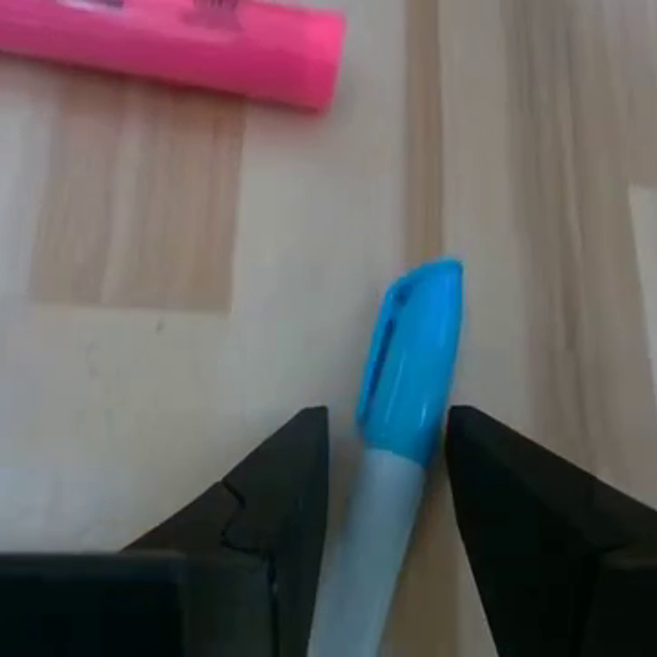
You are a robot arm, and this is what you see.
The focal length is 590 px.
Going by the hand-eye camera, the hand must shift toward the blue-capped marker up.
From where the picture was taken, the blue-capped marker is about 0.10 metres away.
